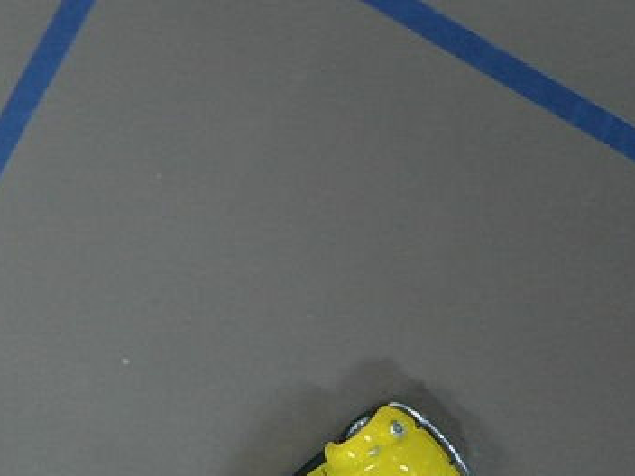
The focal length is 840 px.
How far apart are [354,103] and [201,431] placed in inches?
5.06

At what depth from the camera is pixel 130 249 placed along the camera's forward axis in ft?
0.967

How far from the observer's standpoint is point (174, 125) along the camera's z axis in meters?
0.286

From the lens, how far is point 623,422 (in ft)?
0.973

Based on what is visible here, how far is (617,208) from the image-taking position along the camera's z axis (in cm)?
28.2

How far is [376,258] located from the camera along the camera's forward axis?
0.290 m

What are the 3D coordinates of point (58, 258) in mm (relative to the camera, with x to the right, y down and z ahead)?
(-90, 7, 296)

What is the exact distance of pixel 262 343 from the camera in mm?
298

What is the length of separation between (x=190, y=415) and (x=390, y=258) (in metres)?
0.091

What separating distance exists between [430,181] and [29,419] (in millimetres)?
166

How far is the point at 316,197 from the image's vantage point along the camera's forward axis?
0.287m

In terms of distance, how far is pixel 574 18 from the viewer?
0.891ft

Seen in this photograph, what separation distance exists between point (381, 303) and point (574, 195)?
76 mm

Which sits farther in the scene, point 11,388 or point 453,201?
point 11,388

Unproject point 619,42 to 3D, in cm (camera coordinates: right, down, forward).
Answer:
(10.0, -6.5, 27.2)

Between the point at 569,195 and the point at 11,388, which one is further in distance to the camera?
the point at 11,388

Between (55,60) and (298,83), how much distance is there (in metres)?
0.084

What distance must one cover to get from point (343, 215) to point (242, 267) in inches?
1.57

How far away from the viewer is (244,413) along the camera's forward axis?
303 millimetres

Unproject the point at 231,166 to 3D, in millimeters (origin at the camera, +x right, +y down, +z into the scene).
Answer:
(-29, -25, 288)
